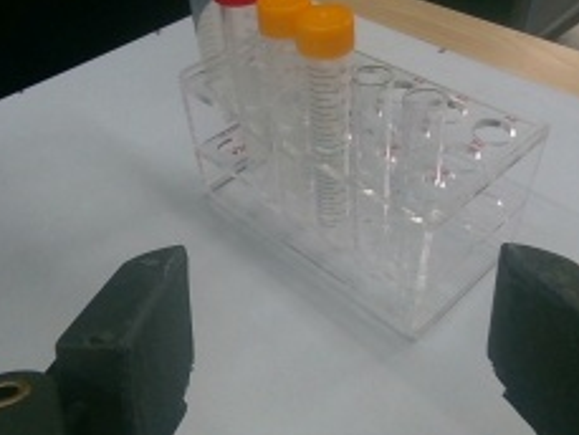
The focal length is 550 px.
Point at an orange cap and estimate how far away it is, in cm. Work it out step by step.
Location: (324, 21)
Edges: (297, 31), (352, 31)
Apparent size = 352 - 297 = 55 px
Real size ≈ 1.9 cm
Distance = focal length · real size / apparent size = 550 · 1.9 / 55 = 19.0 cm
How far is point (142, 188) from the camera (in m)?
0.328
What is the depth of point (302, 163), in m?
0.237
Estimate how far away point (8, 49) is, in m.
0.476
